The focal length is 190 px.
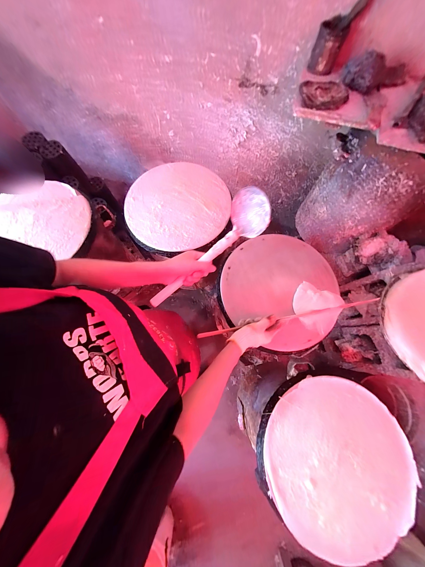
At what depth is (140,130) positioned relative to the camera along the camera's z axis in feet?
3.547

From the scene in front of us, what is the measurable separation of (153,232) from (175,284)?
0.317 m

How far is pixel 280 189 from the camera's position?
1.226 m

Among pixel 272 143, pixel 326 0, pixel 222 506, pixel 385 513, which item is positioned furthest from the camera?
pixel 222 506

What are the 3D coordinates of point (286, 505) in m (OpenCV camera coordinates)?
(0.177, 0.534, 0.456)

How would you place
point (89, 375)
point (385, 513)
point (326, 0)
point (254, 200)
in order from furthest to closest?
point (326, 0) > point (385, 513) > point (254, 200) > point (89, 375)

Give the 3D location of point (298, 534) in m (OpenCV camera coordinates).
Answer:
(0.200, 0.585, 0.442)

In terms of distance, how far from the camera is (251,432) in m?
0.652

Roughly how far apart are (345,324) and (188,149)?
132.7 centimetres

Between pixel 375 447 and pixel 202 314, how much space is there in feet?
3.566

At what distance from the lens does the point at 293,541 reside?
3.489 ft

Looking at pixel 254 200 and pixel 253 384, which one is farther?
pixel 253 384

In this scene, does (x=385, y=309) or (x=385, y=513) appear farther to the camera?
(x=385, y=309)

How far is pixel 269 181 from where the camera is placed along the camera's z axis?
1.195m

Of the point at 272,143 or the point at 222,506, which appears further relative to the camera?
the point at 222,506

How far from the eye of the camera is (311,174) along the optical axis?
1.067m

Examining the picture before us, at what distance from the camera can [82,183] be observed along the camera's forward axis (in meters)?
0.991

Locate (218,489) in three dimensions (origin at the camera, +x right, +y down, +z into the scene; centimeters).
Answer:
(3.8, 124.1, 113.9)

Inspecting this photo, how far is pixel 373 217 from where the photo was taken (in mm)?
723

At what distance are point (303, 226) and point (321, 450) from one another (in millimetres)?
899

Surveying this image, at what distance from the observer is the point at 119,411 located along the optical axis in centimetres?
23.2

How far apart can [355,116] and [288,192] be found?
69.9cm

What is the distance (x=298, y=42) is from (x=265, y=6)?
6.47 inches
